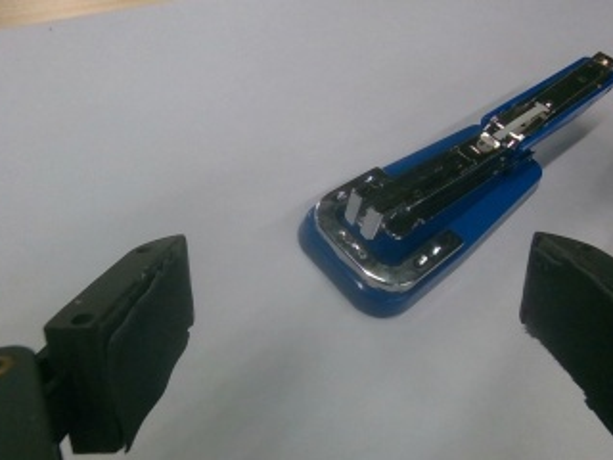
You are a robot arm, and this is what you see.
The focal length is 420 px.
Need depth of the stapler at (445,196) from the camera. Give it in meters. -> 0.173 meters.
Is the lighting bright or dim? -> Fairly dim
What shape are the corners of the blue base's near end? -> The corners of the near end are rounded.
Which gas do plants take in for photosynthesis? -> Carbon dioxide
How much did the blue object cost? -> Can't tell from the photo
